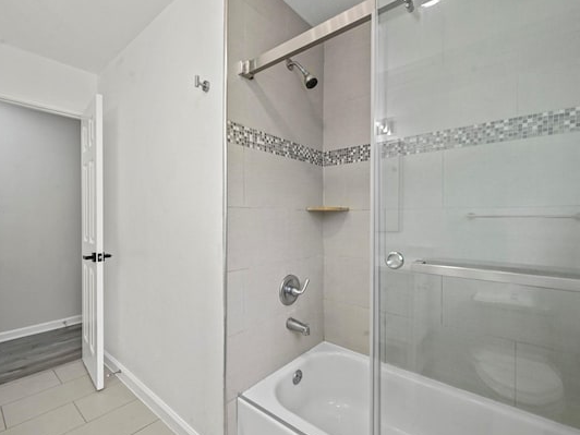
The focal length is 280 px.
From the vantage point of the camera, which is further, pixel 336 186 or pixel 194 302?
pixel 336 186

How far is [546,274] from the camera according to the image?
0.98 metres

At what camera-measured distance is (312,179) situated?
184cm

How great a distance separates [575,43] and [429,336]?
1203mm

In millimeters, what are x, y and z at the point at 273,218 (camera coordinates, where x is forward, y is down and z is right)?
(1544, 7, -89)

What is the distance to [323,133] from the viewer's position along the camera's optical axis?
195 cm

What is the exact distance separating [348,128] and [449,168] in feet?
2.79

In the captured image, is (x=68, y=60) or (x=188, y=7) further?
(x=68, y=60)

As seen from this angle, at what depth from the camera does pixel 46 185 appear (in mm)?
2951

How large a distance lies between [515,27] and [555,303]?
103 cm

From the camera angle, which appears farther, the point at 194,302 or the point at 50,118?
the point at 50,118

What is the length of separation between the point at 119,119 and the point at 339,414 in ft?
8.24

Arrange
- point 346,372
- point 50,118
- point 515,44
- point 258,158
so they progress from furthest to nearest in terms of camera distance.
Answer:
point 50,118, point 346,372, point 258,158, point 515,44

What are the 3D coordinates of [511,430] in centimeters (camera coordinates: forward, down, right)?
(101, 79, 83)

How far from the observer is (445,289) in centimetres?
120

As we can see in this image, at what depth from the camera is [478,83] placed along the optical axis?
108 cm

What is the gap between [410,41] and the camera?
112cm

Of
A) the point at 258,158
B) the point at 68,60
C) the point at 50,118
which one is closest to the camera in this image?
the point at 258,158

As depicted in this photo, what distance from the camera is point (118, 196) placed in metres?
2.19

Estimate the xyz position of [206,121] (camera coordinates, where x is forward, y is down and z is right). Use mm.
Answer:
(1409, -474, -409)

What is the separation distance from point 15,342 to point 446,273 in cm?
359

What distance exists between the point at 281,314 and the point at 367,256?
630mm

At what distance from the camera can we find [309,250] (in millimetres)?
1812
